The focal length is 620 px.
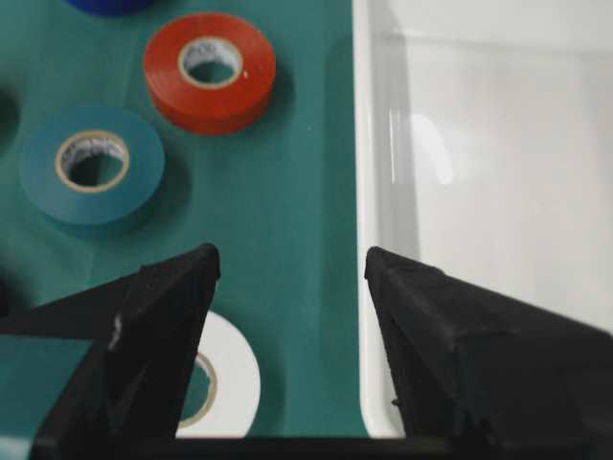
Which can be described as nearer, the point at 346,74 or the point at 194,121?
the point at 194,121

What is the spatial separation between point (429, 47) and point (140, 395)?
0.331m

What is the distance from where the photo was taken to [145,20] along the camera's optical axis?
38.5 cm

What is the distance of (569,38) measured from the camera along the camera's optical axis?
1.318 feet

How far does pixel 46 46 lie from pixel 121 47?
43 mm

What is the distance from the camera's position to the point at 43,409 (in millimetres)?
77

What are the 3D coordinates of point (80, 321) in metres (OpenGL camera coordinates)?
(-0.034, -0.013, -0.095)

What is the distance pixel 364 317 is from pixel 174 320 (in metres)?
0.162

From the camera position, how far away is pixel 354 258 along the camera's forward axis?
1.079ft

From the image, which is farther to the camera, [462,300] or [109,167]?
[109,167]

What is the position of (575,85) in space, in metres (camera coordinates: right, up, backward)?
(0.172, 0.096, -0.392)

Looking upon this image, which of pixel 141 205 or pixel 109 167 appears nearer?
pixel 141 205

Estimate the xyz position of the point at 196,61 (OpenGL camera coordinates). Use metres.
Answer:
(-0.062, 0.105, -0.368)

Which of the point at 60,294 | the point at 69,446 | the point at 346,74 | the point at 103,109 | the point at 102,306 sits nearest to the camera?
the point at 69,446

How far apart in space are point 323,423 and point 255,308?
2.55 inches

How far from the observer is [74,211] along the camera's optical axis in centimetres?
30.5

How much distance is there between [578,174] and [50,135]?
0.295 meters

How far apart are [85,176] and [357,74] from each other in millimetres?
155

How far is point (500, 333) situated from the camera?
91mm

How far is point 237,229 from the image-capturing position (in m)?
0.330

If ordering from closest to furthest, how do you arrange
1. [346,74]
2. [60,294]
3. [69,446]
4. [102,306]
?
[69,446] < [102,306] < [60,294] < [346,74]

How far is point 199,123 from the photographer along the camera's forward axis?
0.341 m

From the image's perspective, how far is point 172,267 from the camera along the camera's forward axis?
128mm
